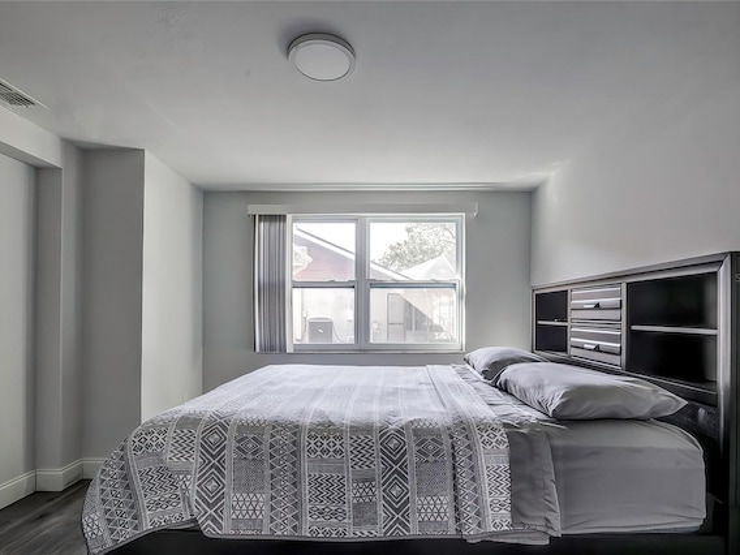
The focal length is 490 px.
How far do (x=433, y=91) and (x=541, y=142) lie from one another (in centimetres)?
119

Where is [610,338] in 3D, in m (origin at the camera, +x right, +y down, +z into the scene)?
(1.29, 0.33, 2.66)

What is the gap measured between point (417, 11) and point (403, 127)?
125 centimetres

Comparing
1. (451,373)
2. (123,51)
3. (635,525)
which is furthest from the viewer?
(451,373)

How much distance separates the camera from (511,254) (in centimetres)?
485

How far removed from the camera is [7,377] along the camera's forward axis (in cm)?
314

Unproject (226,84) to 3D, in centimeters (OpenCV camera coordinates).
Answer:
(-74, -99, 251)

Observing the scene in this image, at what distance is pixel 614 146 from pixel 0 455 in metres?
4.38

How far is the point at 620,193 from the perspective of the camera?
3.14 meters

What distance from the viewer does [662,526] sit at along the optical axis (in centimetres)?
178

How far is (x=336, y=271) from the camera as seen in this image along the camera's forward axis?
16.6 ft

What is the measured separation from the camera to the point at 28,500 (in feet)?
10.3

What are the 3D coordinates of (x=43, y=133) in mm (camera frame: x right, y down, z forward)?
(-2165, -955, 3239)

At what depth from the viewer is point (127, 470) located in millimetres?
1837

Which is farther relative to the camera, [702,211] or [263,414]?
[702,211]

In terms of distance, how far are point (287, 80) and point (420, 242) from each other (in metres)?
2.81

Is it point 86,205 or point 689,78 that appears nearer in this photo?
point 689,78

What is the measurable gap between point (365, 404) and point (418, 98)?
165cm

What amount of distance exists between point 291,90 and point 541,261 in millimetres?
2931

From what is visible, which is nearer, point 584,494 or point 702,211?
point 584,494

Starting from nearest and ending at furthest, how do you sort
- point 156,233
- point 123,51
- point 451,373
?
point 123,51 → point 451,373 → point 156,233

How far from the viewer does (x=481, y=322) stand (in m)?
4.81

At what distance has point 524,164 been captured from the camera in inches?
156
